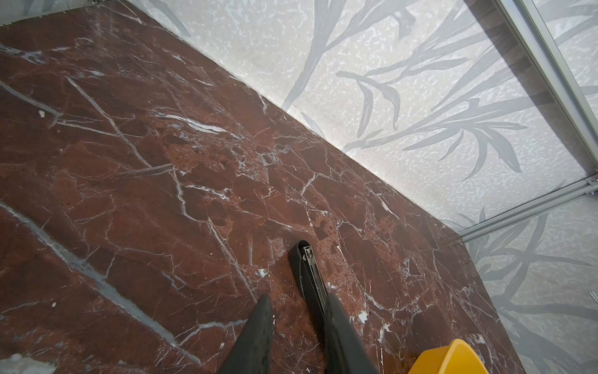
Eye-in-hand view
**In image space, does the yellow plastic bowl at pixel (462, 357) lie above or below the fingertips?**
In the photo, the yellow plastic bowl at pixel (462, 357) is below the fingertips.

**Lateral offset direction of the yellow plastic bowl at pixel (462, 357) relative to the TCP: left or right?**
Right, no doubt.

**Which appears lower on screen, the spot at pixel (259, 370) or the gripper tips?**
In the picture, the spot at pixel (259, 370) appears lower than the gripper tips.

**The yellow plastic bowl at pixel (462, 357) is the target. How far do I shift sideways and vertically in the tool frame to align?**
In the gripper's frame, pointing the fingers straight at the yellow plastic bowl at pixel (462, 357) calls for a shift of 0.255 metres right and 0.279 metres down.

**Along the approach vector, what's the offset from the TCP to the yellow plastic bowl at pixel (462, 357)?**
The yellow plastic bowl at pixel (462, 357) is 0.114 metres ahead.

